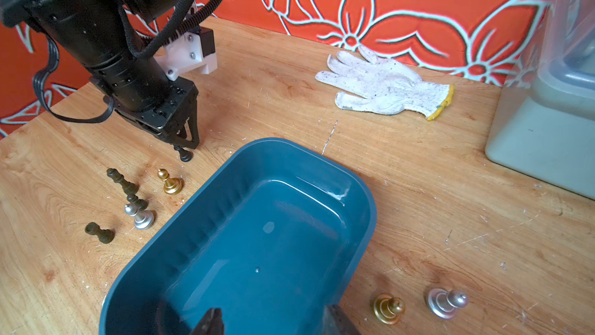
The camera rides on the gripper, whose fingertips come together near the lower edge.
How far is the storage box @ (367, 222) in front of your fingers, counting only the gripper's forward direction in cm?
Answer: Still 11.0 cm.
Is the storage box @ (367, 222) sitting left or right of the fingertips?
Answer: Easy: right.
